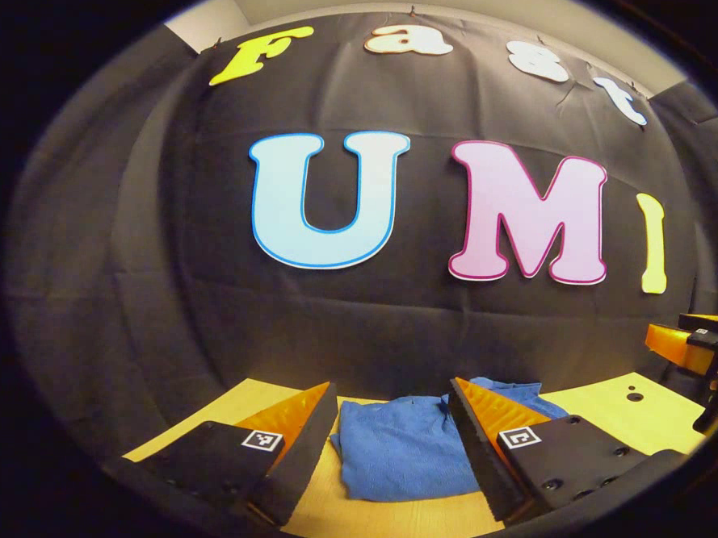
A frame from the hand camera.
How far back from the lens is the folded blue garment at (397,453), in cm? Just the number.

25.9

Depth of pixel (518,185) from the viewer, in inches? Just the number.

14.1

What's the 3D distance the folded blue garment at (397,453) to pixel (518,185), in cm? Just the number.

50.7

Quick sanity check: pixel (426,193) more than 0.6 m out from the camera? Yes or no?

No

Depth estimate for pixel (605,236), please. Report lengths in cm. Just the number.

31.7

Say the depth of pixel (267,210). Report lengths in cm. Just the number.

45.4

